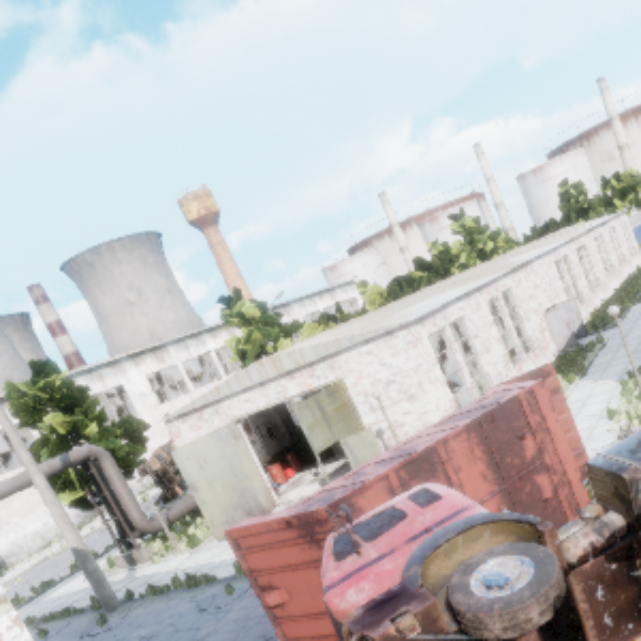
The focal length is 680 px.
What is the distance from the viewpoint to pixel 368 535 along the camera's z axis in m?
9.74

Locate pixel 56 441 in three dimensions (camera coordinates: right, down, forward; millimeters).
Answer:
(-10655, 5283, 30879)

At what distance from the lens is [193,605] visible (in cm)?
2036

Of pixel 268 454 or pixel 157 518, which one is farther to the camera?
pixel 268 454

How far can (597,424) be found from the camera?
64.2ft

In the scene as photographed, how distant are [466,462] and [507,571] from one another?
236 inches

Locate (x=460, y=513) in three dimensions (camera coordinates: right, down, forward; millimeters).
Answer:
(1786, 2482, 8370)

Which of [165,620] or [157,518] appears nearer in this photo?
[165,620]

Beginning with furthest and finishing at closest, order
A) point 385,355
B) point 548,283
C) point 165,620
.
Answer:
point 548,283
point 385,355
point 165,620

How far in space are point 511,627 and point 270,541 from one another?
698 cm

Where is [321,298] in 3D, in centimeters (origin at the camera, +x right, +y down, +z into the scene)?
(65, -212, 7995)

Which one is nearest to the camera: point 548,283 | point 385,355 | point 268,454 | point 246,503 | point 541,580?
point 541,580

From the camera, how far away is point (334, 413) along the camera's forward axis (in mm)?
24262

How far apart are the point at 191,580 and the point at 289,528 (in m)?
11.7

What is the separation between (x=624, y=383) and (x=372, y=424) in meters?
9.11

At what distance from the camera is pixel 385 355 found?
23.8m

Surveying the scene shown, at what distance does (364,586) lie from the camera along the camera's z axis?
7653 millimetres

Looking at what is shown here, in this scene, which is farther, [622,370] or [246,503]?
[246,503]

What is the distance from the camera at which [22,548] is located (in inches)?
1801

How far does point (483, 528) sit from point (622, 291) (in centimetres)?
4110

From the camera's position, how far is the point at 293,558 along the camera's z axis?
486 inches

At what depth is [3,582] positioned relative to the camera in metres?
40.4

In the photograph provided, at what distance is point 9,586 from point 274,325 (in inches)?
787
